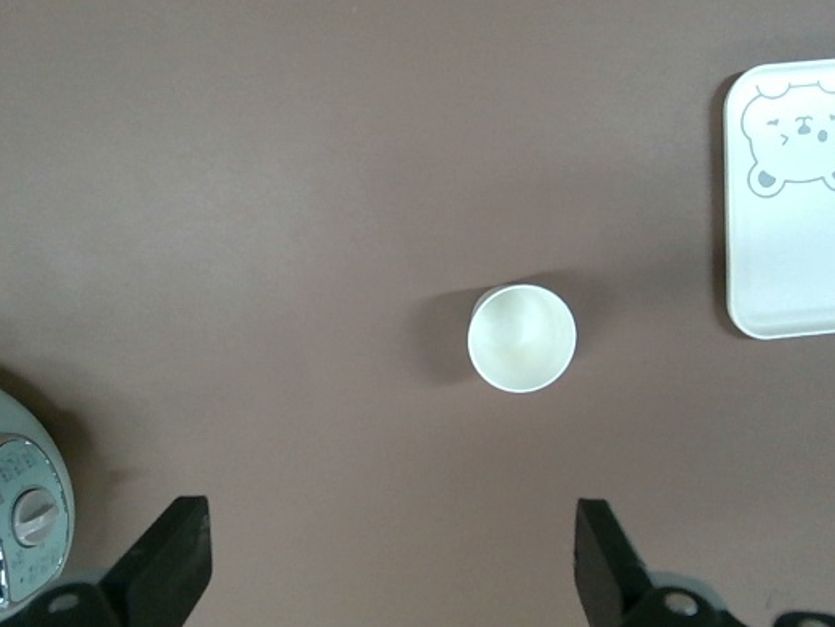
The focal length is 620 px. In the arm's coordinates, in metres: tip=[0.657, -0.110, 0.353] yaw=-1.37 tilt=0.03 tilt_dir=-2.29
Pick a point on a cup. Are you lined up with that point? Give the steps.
Cup: pixel (520, 326)
Going straight down, the gripper lands at: (412, 324)
Gap right in the image ≈ 0.090 m
Gap up in the image ≈ -0.003 m
Image right, in the arm's axes = (cos(yaw), sin(yaw)) = (cos(-1.37), sin(-1.37)) = (0.199, -0.980)
Image up, in the arm's axes = (-sin(yaw), cos(yaw)) = (0.980, 0.199)
Move = gap right · image right + gap up · image up = 0.090 · (0.199, -0.980) + (-0.003) · (0.980, 0.199) = (0.015, -0.089) m
New position = tip + move = (0.657, -0.110) + (0.015, -0.089) = (0.672, -0.199) m
Length of the move = √(0.015² + (-0.089)²) = 0.090 m
Lined up (within 0.02 m)? 0.090 ≥ 0.02, so no
